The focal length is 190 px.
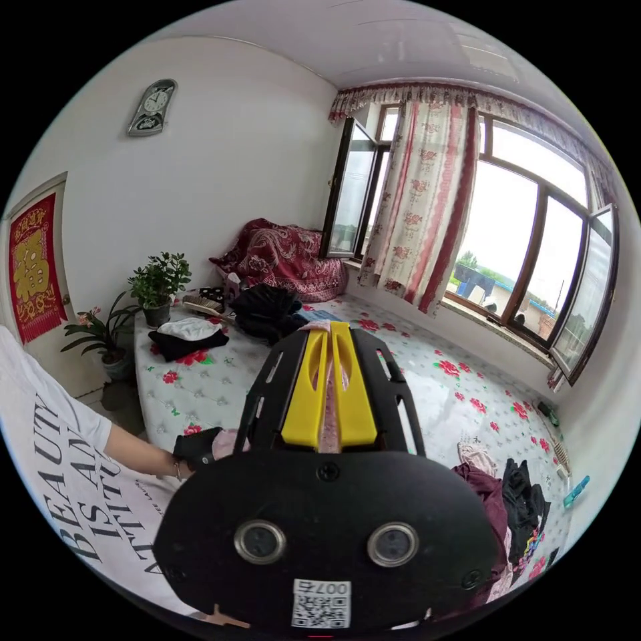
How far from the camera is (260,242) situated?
1.157 m

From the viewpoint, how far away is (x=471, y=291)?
1.330 metres

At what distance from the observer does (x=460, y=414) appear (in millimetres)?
738

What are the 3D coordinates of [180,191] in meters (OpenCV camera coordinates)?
(-0.894, -0.859, 0.805)

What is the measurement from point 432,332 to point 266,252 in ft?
4.816

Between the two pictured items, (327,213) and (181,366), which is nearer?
(181,366)

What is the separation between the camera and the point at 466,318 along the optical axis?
1216 mm

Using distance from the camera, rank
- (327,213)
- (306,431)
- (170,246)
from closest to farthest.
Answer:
(306,431), (170,246), (327,213)

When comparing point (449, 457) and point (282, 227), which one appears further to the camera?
point (282, 227)

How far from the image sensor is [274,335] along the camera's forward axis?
901mm

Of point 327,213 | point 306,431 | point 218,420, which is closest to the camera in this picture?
point 306,431

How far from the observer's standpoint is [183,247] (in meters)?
1.007

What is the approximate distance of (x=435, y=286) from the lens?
48.48 inches

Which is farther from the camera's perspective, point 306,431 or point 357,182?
point 357,182

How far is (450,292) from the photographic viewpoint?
1.422m

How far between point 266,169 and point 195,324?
4.099 feet

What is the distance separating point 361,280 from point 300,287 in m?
0.559

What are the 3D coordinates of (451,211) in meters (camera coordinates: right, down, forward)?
(0.964, -0.846, 1.028)

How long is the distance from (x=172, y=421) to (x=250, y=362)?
40.8cm

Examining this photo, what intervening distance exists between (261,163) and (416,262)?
141.9 cm

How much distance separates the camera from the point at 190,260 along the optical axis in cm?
107.9

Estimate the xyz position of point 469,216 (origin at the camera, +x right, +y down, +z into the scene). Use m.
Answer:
(1.069, -0.796, 0.949)

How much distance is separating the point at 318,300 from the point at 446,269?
1.032m
